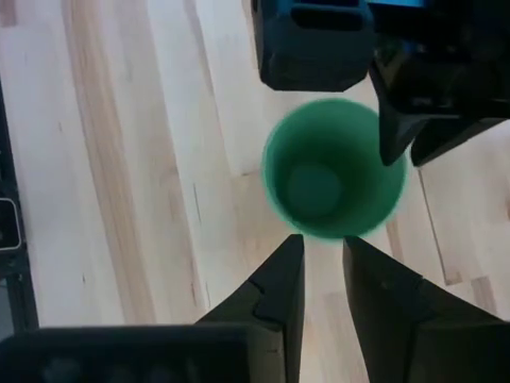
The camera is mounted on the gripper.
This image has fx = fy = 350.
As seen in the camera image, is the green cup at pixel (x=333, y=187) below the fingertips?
No.

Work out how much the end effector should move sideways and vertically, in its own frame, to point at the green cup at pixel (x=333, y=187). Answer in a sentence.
Move 2.2 centimetres right and 5.8 centimetres down.

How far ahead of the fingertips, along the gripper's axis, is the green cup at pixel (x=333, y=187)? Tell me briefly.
21.4 centimetres ahead.

